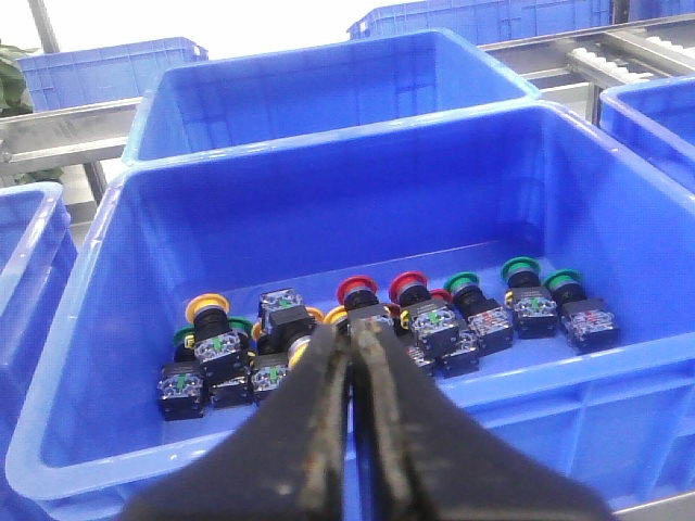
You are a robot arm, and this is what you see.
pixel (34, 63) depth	54in.
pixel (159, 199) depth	20in.
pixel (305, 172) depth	20in.
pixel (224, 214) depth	21in.
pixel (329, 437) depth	3in.
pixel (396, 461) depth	3in.
